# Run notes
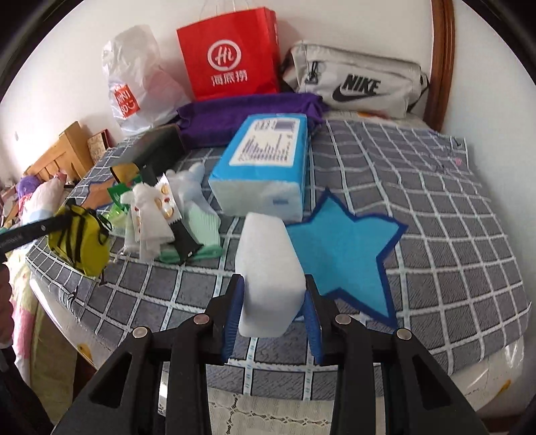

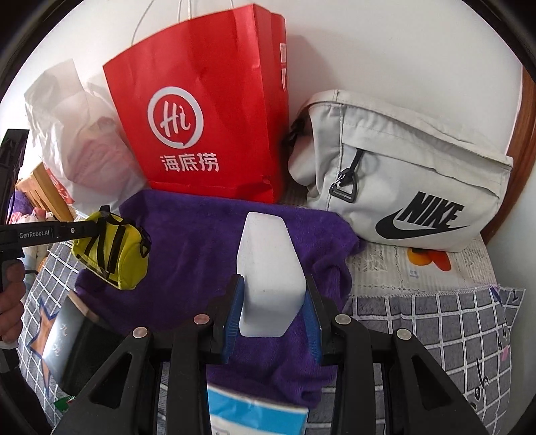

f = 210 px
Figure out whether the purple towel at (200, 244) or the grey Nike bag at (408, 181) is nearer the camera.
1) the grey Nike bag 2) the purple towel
1) the grey Nike bag
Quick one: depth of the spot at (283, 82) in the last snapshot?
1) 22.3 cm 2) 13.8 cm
1) 22.3 cm
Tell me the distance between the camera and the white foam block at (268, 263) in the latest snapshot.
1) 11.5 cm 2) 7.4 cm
1) 11.5 cm
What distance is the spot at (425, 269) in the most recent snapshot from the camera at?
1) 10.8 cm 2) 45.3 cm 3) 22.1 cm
3) 22.1 cm
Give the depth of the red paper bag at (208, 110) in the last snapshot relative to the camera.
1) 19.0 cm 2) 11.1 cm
1) 19.0 cm
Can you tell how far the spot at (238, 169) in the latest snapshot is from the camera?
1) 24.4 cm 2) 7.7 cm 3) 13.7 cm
1) 24.4 cm
